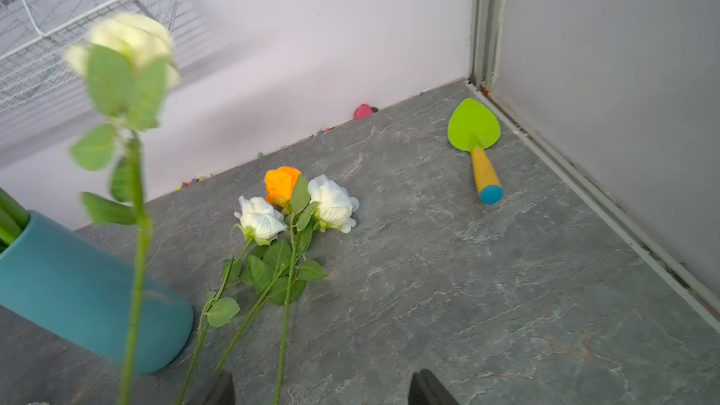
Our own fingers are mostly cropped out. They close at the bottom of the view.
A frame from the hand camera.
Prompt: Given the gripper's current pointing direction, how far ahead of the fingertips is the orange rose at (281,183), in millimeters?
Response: Something like 360 mm.

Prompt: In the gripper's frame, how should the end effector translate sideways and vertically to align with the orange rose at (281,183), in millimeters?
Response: The gripper should go 58 mm to the left and 56 mm down.

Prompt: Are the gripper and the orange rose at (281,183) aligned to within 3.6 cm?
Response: No

